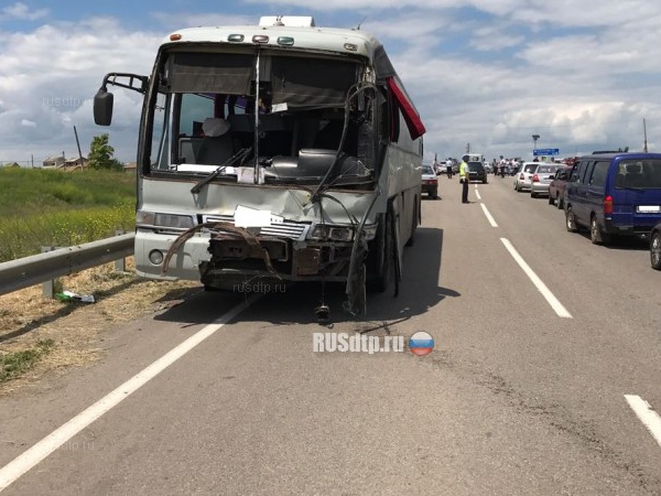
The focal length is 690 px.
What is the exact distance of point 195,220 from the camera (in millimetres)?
7557

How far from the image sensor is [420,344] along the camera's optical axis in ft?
22.6

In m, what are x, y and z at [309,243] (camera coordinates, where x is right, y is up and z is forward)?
(-0.23, 0.05, 7.38)

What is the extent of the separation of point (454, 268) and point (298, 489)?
8.87 meters

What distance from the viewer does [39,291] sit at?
9.54 meters

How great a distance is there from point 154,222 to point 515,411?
14.7 ft

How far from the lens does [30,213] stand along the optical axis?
25592 mm

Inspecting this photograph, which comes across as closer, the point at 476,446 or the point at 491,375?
the point at 476,446

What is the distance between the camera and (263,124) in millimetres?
7656

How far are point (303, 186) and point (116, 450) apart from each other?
12.5ft

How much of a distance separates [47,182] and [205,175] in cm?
3906

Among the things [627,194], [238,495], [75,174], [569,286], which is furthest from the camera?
[75,174]

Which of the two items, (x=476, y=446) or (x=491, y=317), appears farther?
(x=491, y=317)

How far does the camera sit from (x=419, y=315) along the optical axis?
27.0ft

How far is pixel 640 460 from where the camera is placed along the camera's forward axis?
4.14m

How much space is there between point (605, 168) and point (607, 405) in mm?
11202

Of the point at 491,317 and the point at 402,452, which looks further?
the point at 491,317

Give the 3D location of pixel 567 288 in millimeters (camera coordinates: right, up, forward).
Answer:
(3530, -598, 10224)

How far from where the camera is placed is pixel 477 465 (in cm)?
406

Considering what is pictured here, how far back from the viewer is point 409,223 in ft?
43.2

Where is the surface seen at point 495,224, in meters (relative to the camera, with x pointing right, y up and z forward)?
(4.92, 0.71, 20.55)

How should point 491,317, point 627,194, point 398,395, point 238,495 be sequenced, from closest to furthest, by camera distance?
point 238,495 → point 398,395 → point 491,317 → point 627,194

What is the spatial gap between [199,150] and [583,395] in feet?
16.4
